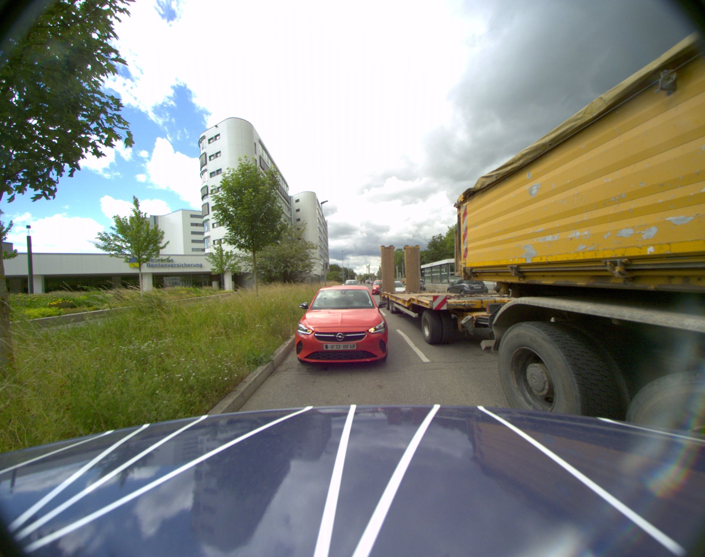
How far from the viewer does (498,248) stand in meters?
2.62

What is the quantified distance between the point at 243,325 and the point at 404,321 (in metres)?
6.02

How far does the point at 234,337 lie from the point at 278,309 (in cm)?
256

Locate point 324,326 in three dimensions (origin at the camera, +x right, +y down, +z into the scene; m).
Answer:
(-0.51, 0.80, 4.41)

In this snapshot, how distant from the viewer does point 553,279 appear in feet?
6.52

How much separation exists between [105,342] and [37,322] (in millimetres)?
8645

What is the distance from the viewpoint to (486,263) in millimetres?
2871

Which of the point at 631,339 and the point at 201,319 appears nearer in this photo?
the point at 631,339

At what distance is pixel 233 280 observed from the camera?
3921 cm

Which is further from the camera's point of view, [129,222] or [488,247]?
[129,222]

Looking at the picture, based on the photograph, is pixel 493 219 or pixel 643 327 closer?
pixel 643 327

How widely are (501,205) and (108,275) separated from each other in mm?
47325

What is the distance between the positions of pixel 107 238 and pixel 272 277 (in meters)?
10.4

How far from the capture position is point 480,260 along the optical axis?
9.98ft

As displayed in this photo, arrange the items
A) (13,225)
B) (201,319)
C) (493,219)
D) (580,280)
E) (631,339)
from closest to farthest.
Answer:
(631,339)
(580,280)
(493,219)
(201,319)
(13,225)

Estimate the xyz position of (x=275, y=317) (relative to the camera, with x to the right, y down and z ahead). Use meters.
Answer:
(-2.18, 1.01, 6.89)

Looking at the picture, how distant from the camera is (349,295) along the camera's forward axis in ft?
19.0

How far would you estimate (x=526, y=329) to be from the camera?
2.76 m

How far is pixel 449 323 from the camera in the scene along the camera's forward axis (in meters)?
5.32

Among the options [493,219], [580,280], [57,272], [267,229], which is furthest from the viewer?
[57,272]

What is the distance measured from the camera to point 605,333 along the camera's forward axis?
5.53 ft

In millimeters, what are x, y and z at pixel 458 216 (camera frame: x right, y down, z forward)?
(1508, -939, 3580)

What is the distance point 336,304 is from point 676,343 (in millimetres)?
6172
